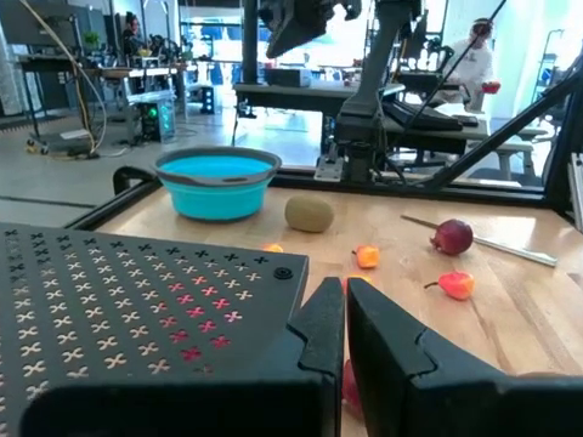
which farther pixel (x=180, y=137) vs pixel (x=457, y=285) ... Pixel (x=180, y=137).
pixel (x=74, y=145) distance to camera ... 428 centimeters.
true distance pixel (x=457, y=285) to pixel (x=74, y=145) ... 468 centimeters.
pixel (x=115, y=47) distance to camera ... 476 centimeters.
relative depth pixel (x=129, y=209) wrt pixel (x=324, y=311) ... 55 centimeters.
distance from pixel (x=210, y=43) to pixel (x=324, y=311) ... 595 centimeters.
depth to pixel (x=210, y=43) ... 541 centimeters.
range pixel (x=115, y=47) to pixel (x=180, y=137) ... 128 centimeters.
